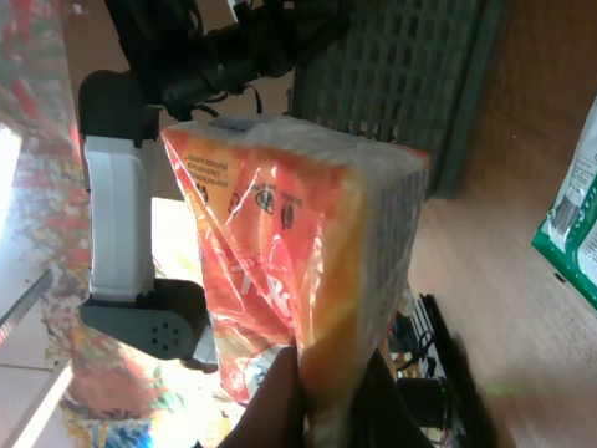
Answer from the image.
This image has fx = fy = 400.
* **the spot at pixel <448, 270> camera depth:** 0.632 metres.
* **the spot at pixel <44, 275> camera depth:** 3.439 metres.
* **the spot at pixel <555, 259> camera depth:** 0.360 metres.
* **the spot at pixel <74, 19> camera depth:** 0.839 metres.
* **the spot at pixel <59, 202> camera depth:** 3.167 metres.
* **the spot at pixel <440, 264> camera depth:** 0.664 metres.
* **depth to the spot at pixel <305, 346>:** 0.083 metres.
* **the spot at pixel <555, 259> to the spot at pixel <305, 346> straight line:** 0.366 metres.
